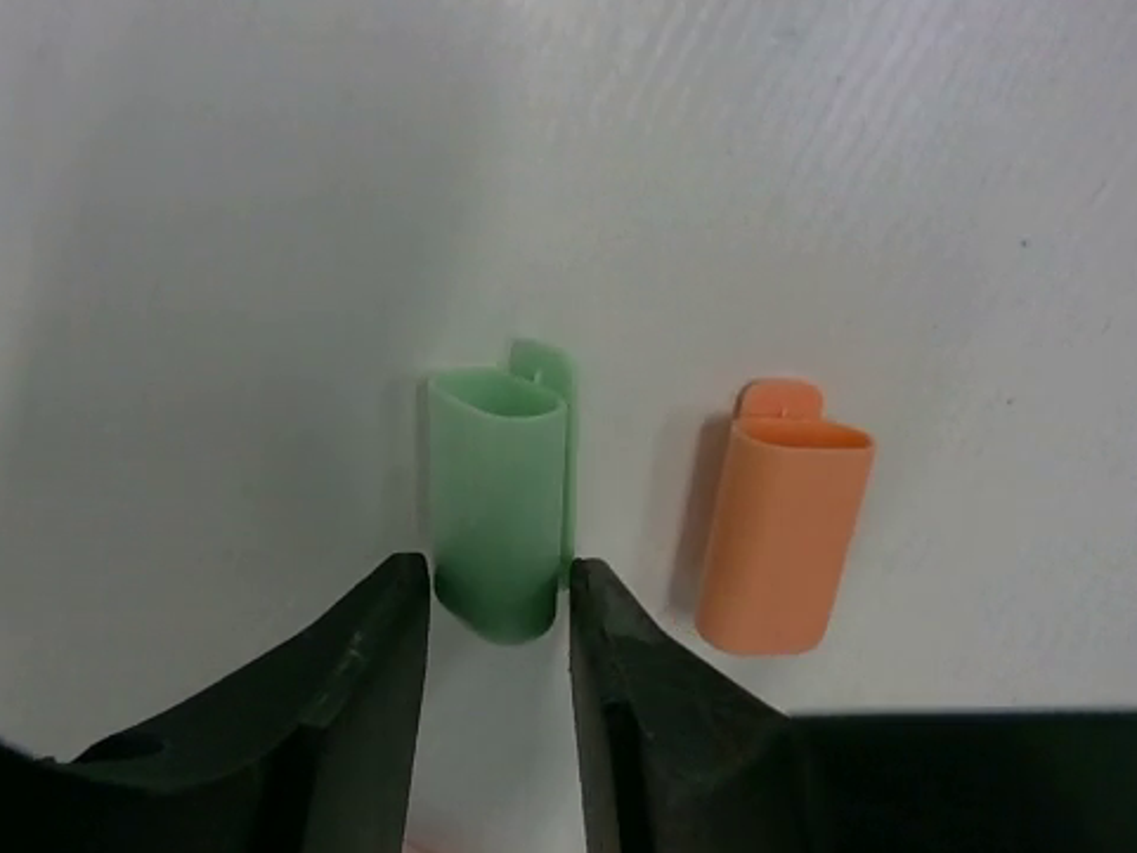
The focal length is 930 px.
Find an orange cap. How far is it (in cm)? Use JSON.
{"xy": [795, 473], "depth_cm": 14.2}
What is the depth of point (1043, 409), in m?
0.163
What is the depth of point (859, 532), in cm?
16.8
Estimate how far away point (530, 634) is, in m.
0.153
